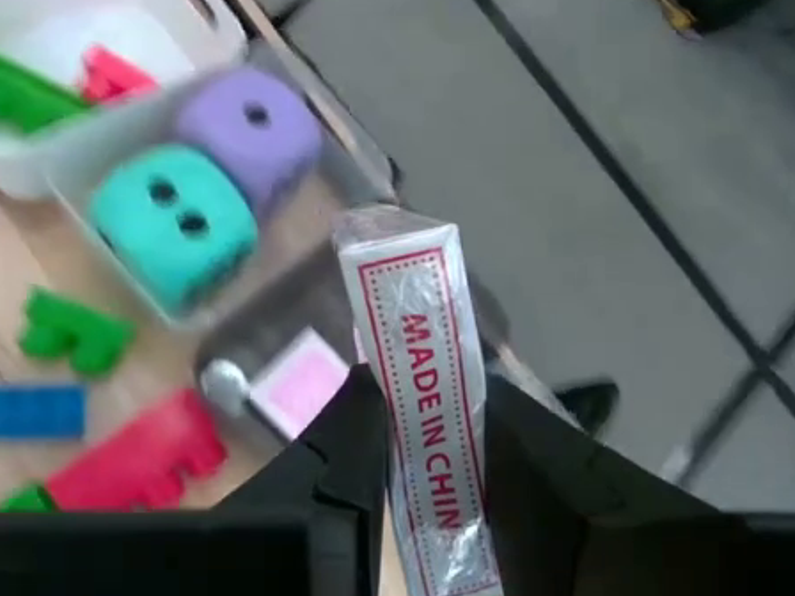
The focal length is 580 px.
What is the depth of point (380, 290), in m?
0.09
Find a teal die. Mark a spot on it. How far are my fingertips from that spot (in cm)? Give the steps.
Where the fingertips would meet: pixel (434, 393), depth ~ 10.9 cm
Teal die: pixel (171, 215), depth ~ 34.6 cm
Forward = object depth - fingertip depth = 34.6 - 10.9 = 23.7 cm
Right of the fingertips ~ -13.5 cm
Down from the fingertips ~ -6.6 cm
Distance = sqrt(forward**2 + right**2 + down**2) = sqrt(23.7**2 + (-13.5)**2 + (-6.6)**2) = 28.1 cm
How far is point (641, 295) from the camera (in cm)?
182.8
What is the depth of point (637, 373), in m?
1.72
